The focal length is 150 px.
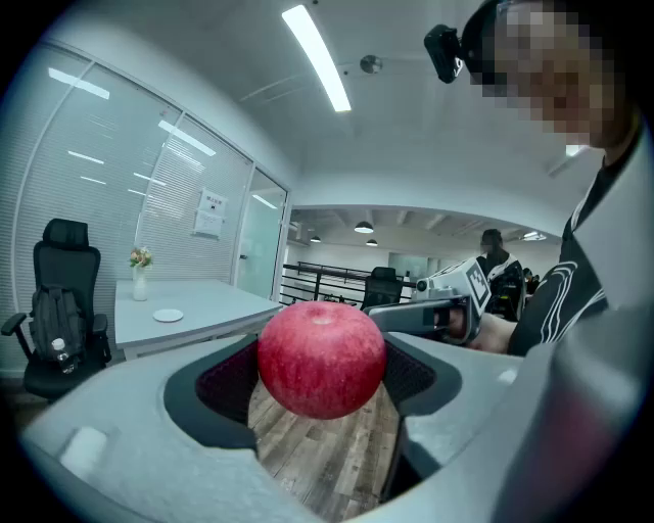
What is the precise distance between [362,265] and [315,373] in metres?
6.183

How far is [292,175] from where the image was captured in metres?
2.688

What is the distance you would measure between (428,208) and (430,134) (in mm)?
1547

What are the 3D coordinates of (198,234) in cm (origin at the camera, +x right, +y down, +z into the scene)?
(-134.3, -26.8, 134.5)

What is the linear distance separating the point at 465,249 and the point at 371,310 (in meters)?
7.427

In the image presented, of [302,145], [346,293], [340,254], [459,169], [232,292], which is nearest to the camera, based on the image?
[232,292]

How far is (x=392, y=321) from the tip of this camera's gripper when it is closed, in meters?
0.079

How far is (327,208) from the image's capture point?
8.913ft

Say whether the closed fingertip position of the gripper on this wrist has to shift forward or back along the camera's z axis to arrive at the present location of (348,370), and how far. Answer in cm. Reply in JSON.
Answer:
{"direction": "back", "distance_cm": 5.4}

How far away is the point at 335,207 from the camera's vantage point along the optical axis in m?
2.643

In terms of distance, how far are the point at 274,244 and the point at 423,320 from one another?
8.928ft

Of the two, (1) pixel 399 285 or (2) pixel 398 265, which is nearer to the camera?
(1) pixel 399 285

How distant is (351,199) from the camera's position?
245.6 cm

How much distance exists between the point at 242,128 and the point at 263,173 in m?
0.715

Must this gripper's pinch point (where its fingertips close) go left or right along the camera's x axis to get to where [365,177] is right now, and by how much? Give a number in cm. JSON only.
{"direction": "right", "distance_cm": 65.9}

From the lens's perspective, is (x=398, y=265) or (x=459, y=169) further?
(x=398, y=265)

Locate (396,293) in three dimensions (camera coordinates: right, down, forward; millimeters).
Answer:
(938, 451, 1917)

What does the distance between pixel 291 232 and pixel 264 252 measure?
131.72 inches

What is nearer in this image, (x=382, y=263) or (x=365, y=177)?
(x=365, y=177)

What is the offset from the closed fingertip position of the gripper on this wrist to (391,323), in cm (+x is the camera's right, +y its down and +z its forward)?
(6.3, 1.6, 4.4)

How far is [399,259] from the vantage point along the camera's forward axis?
5.924 meters

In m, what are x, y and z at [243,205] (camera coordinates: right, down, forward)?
(-1.092, -0.717, 1.841)

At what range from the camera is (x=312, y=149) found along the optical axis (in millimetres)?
2824

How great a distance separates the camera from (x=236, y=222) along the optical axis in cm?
178.2

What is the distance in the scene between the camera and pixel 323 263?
6457mm

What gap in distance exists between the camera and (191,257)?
4.255 ft

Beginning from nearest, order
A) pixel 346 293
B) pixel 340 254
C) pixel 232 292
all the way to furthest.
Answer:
pixel 232 292
pixel 346 293
pixel 340 254
